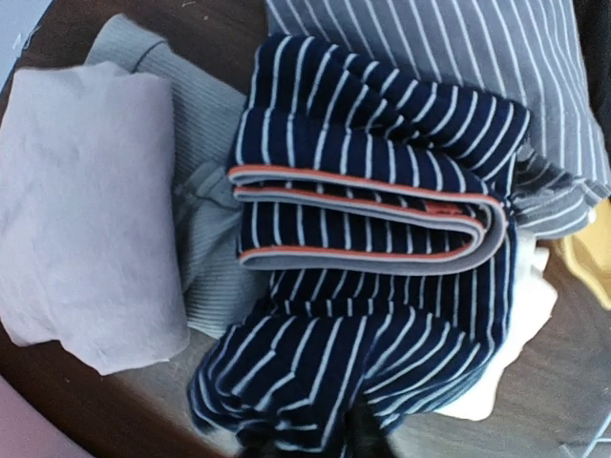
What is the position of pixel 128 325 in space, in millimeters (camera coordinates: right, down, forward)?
(-62, 29, 92)

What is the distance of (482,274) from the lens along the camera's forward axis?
0.09 metres

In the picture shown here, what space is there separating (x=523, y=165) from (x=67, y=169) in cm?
15.1

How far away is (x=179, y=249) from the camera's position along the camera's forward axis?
10.4 cm

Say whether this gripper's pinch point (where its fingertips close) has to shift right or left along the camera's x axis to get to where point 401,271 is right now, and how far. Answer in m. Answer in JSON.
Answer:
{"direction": "right", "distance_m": 0.023}

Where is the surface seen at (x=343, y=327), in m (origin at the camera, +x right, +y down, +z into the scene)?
(0.007, 0.023, 0.081)

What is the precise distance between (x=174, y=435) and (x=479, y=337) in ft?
0.50

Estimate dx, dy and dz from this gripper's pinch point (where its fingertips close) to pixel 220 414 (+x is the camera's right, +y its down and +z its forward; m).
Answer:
(-0.028, -0.002, -0.014)

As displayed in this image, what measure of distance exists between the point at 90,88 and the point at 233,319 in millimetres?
94

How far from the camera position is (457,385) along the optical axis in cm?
8.9

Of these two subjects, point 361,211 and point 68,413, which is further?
point 68,413

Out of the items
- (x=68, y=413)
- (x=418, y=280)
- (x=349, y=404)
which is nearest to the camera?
(x=349, y=404)

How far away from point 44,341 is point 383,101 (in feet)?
0.59

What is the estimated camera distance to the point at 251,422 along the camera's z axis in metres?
0.07

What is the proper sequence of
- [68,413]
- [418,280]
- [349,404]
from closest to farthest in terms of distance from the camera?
[349,404], [418,280], [68,413]

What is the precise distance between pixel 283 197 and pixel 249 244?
1.6cm

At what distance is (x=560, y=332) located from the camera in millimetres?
146

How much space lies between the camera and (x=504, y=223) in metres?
0.08

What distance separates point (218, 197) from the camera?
103 millimetres

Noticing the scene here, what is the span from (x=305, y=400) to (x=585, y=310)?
0.19 metres

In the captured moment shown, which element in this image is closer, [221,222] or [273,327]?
[273,327]

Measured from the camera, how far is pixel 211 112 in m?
0.10

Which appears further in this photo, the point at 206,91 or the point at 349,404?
the point at 206,91

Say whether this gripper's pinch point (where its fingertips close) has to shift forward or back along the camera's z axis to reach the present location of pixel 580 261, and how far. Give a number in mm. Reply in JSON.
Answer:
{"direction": "forward", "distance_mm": 29}

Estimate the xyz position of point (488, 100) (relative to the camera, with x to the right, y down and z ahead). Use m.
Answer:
(0.052, -0.041, 0.081)

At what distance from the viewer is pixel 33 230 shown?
0.265 ft

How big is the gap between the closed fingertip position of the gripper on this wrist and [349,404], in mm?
26
